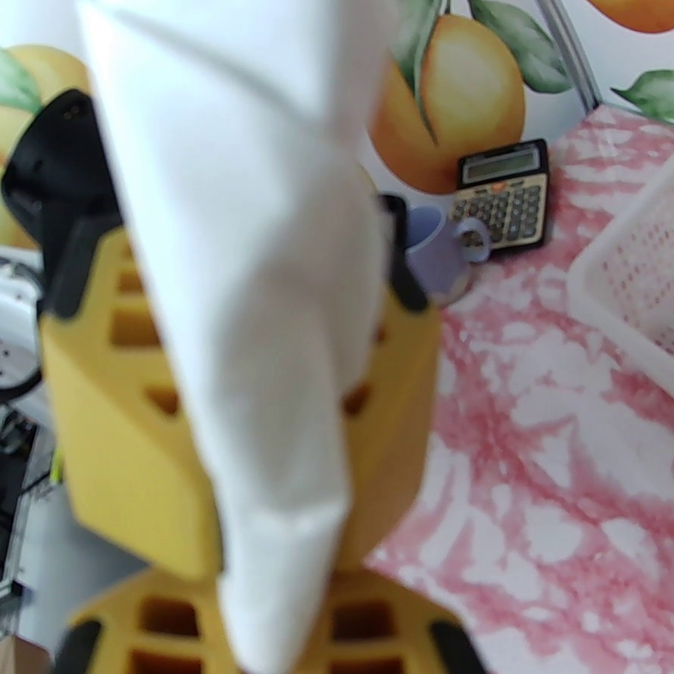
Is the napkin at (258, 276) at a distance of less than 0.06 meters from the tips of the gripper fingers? No.
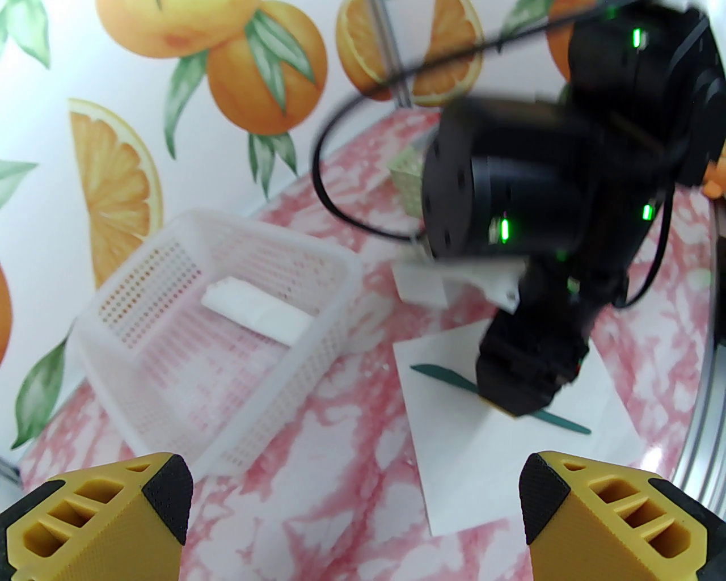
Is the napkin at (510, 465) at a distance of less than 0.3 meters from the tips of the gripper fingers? Yes.
